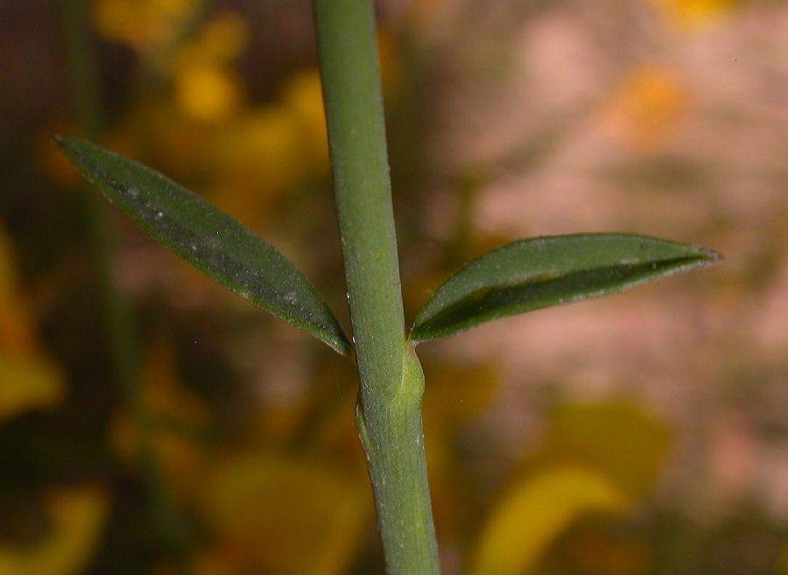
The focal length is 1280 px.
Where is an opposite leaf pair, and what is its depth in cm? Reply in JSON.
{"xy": [439, 315], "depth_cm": 6.0}
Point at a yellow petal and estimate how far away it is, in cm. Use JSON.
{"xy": [608, 442], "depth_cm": 11.0}
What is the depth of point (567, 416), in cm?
11.3
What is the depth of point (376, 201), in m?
0.05
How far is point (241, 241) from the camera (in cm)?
6.0
